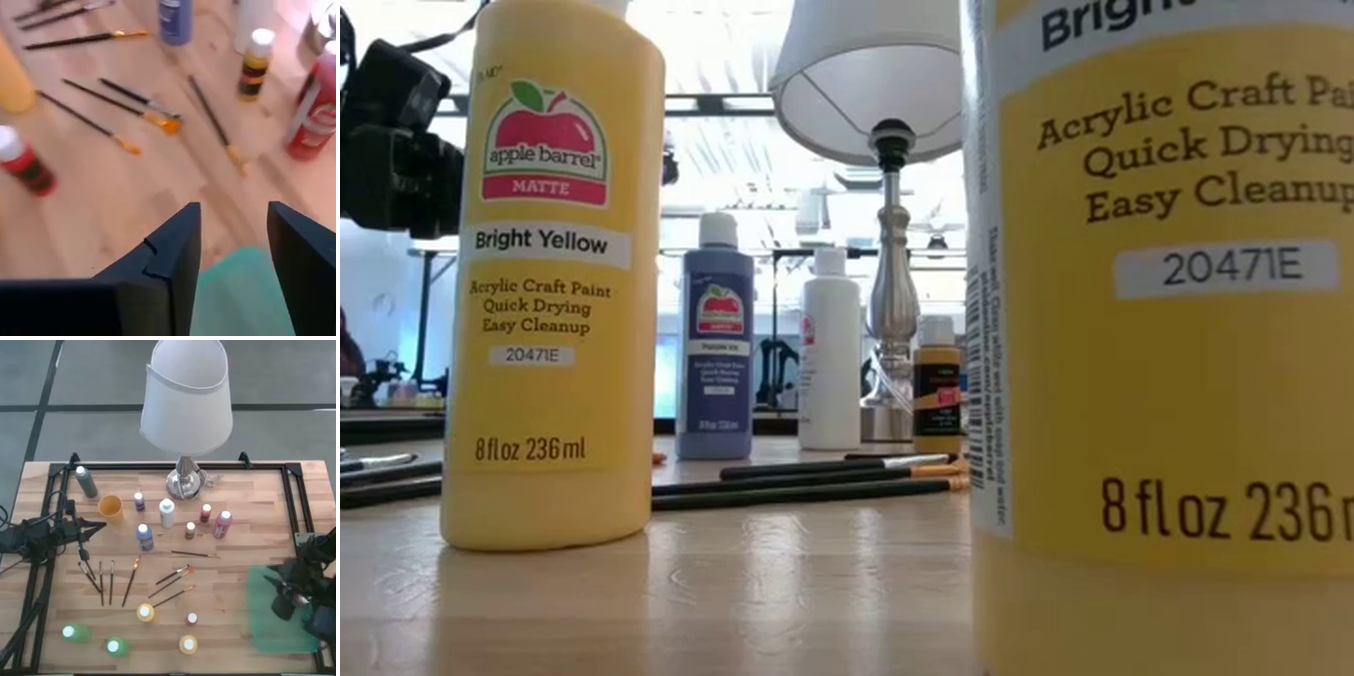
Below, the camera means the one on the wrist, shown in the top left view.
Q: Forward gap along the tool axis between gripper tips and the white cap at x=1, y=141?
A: 15.8 cm along the approach axis.
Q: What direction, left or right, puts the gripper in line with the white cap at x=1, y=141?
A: Looks like left.
